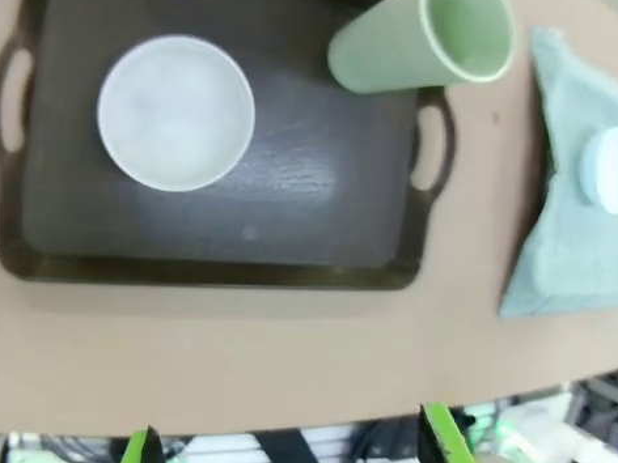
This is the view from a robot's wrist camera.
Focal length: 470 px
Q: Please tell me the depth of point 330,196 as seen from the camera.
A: 18.8 inches, roughly.
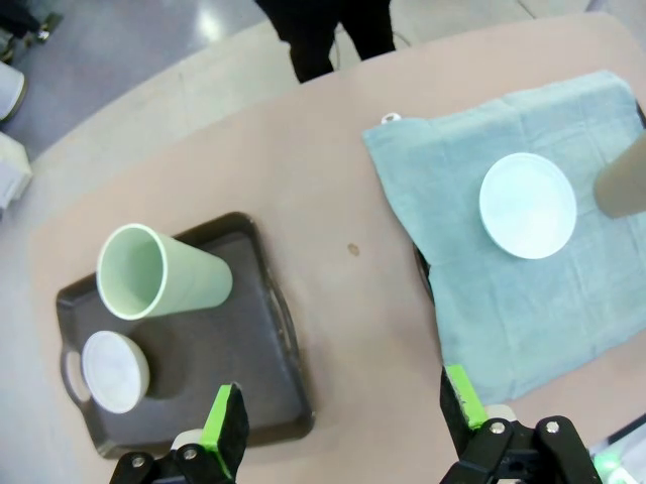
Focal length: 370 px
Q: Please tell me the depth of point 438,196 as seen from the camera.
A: 16.3 inches, roughly.
